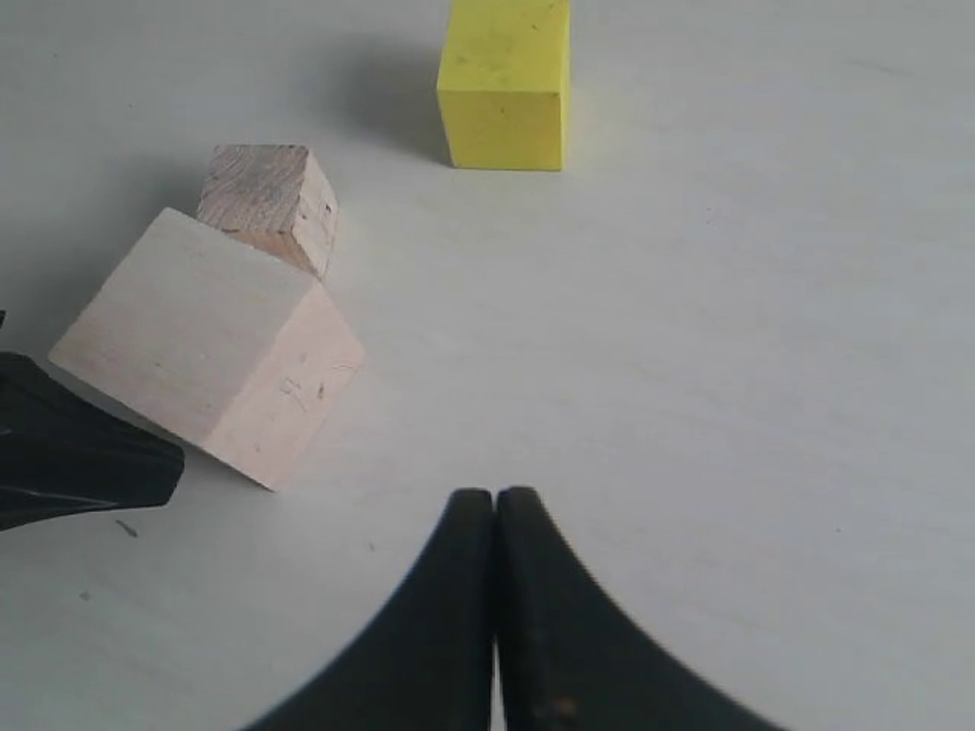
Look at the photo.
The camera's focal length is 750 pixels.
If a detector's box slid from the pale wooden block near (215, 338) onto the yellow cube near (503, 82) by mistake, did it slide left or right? right
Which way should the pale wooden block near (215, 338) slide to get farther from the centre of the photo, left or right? left
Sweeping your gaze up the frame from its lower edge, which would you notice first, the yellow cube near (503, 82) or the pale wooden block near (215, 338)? the pale wooden block
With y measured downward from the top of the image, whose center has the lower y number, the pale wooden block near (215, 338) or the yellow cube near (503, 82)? the yellow cube
